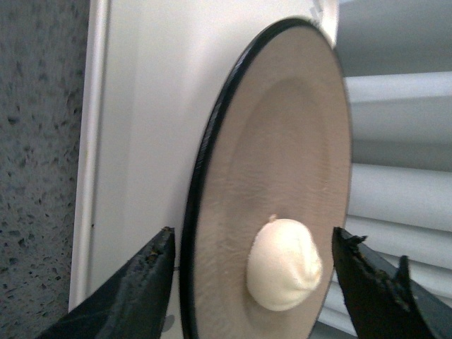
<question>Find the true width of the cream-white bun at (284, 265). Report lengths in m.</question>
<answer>Close to 0.047 m.</answer>
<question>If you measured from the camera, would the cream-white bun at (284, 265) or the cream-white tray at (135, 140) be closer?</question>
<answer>Pretty sure it's the cream-white tray.</answer>
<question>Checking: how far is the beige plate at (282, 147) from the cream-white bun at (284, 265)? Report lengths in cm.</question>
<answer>Close to 7.8 cm.</answer>
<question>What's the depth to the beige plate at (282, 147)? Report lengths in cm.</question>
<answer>I'd say 19.3 cm.</answer>
